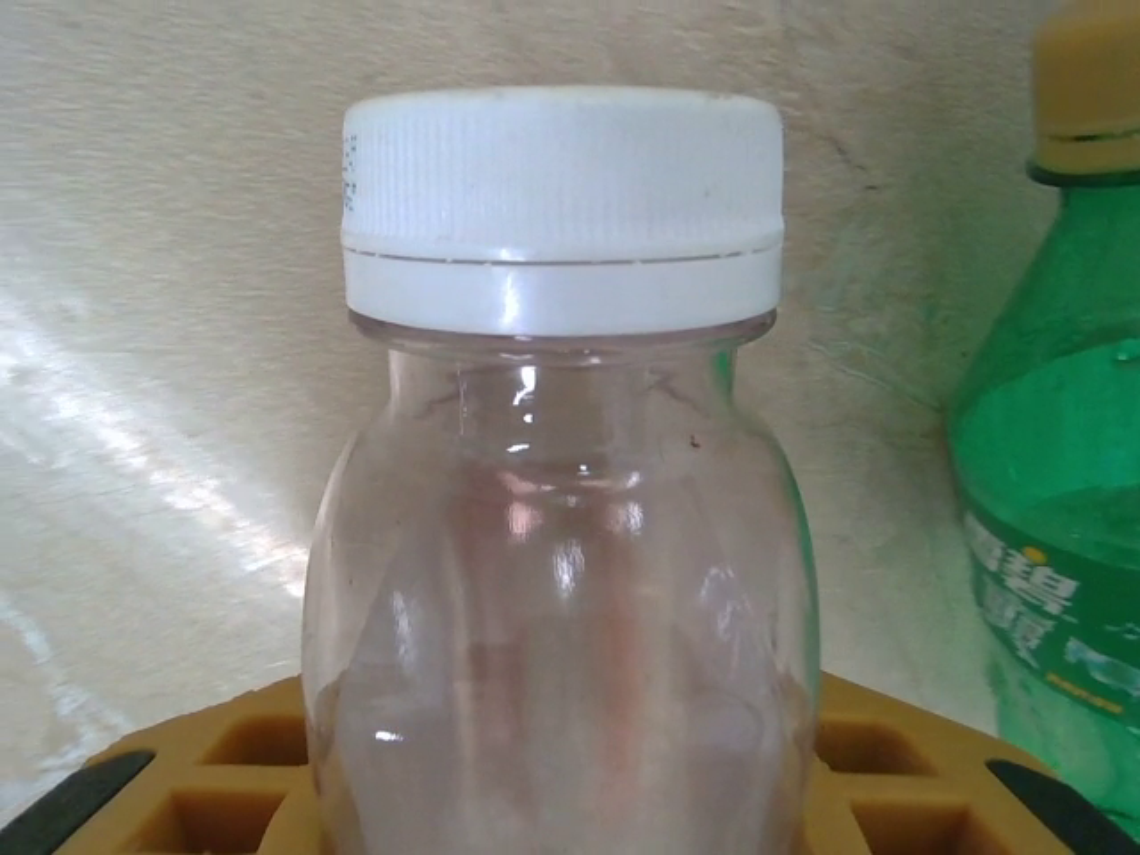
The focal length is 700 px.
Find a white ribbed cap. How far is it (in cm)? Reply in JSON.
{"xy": [579, 209], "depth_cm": 5.8}
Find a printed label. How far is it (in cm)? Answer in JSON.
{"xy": [1062, 610], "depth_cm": 9.8}
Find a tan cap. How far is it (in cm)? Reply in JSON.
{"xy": [1087, 52], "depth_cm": 8.2}
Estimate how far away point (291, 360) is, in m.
0.10
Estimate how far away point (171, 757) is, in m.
0.06
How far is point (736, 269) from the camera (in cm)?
6.5
